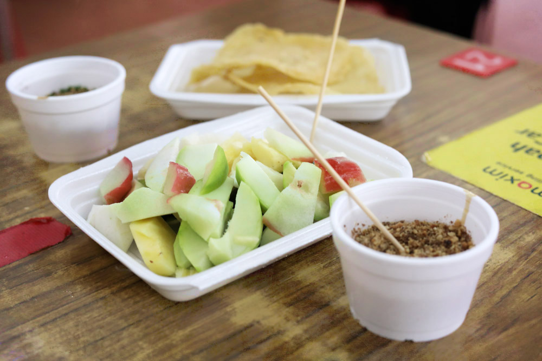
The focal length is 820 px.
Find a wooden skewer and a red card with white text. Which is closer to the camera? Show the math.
Wooden skewer: pixel (331, 170), depth ~ 38.4 cm
Red card with white text: pixel (478, 62), depth ~ 68.1 cm
Comparison: 38.4 < 68.1
Answer: wooden skewer
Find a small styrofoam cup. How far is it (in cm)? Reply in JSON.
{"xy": [412, 279], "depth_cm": 35.0}
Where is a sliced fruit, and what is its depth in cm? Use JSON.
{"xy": [239, 228], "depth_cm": 41.0}
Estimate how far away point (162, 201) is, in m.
0.42
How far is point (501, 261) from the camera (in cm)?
42.2
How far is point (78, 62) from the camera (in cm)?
57.1
